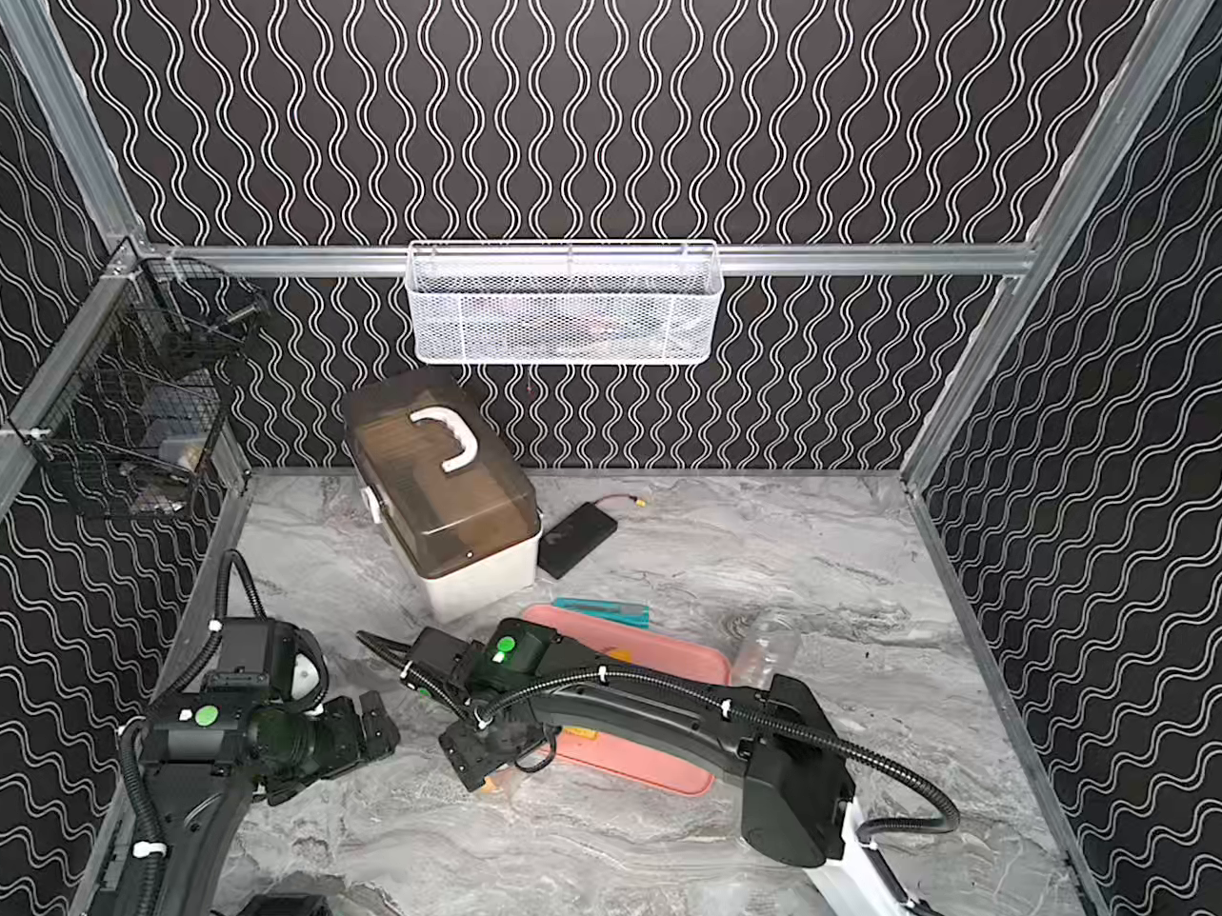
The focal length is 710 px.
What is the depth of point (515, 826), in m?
0.864
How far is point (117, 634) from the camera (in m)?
0.922
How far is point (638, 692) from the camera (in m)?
0.547
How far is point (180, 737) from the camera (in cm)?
49.8
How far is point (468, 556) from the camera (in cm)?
93.1
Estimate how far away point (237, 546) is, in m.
1.140
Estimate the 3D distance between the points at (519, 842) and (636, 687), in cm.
39.8
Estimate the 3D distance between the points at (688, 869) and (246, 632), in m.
0.571
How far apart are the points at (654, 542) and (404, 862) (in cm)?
59.4
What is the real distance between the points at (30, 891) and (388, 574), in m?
0.564
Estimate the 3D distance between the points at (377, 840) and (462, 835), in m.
0.101
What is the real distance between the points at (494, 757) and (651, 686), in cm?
25.4
